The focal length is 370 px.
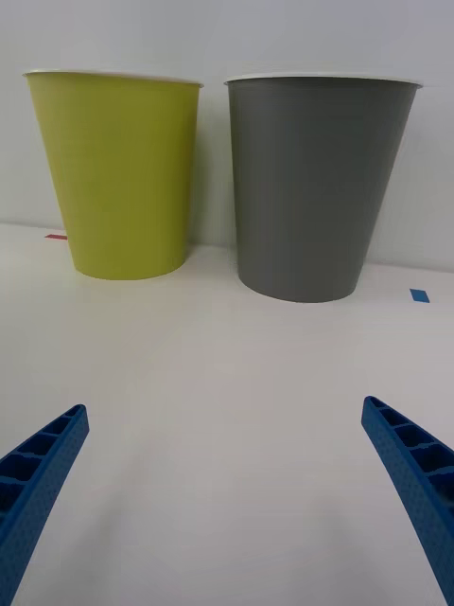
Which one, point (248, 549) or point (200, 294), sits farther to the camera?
point (200, 294)

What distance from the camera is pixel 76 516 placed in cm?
19.6

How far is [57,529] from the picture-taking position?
19.0 cm

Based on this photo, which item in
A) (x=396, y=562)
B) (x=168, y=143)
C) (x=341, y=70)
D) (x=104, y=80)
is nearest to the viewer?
(x=396, y=562)

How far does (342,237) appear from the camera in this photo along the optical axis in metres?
0.402

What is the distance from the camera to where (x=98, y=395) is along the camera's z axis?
0.925 ft

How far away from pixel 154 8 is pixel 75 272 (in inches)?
14.03

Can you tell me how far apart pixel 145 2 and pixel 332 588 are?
2.038ft

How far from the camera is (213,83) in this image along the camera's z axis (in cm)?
50.0

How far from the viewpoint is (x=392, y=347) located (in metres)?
0.357

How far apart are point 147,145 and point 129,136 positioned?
2.1 cm

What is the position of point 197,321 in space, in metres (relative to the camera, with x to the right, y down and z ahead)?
(-0.030, 0.018, 0.387)

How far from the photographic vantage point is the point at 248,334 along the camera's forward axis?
0.368 m

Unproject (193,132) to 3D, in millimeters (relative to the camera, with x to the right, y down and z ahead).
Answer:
(-40, -211, 454)

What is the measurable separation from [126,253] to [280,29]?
337mm

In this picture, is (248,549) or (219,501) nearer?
(248,549)

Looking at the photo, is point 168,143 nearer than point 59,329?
No

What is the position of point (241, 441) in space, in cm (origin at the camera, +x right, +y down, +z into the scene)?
(1.1, 9.2, 24.6)

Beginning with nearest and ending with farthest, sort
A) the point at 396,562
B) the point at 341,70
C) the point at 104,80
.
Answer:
the point at 396,562 → the point at 104,80 → the point at 341,70

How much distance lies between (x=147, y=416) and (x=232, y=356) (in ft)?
0.322

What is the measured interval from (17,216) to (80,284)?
324 mm

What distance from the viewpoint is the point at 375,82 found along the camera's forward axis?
0.320 m

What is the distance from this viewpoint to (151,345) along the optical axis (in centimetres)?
34.6
